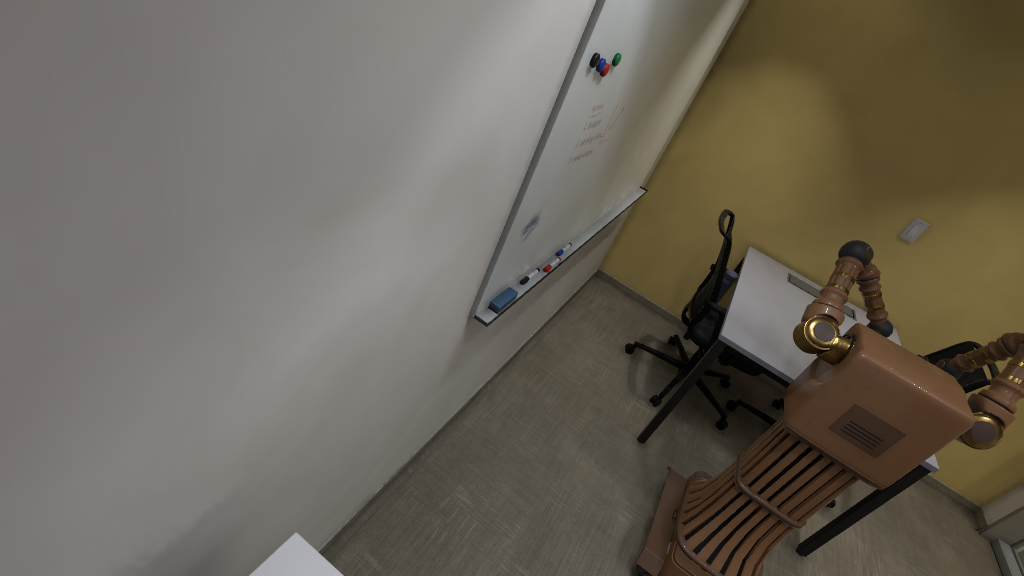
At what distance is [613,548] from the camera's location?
1.993 meters

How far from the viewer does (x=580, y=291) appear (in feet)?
11.094

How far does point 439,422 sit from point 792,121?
2409 mm

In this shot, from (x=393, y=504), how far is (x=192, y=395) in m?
1.340

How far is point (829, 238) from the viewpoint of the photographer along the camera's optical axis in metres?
2.825

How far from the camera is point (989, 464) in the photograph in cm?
286.5

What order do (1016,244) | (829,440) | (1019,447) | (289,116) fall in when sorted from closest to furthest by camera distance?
(289,116), (829,440), (1016,244), (1019,447)

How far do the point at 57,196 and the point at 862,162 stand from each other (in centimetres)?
318.1

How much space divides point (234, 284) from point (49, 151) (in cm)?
25.3

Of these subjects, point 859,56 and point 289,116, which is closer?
point 289,116

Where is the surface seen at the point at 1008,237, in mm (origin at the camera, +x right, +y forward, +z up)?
(2435, 2455, 248)

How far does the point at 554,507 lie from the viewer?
2042 millimetres

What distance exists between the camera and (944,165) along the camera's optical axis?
2.469 m

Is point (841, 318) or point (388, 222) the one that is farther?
point (841, 318)

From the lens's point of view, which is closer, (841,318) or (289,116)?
(289,116)

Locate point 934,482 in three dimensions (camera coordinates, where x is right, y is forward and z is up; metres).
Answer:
(2.563, 3.037, -1.180)

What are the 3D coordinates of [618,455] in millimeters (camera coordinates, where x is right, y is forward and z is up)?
(506, 2380, -797)

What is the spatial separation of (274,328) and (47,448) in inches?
10.52

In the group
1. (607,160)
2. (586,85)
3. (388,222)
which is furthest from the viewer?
(607,160)

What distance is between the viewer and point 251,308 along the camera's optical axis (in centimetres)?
64.7

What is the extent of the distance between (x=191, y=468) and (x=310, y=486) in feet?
1.636

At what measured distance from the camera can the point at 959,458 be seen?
2.928 m

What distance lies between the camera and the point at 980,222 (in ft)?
8.150
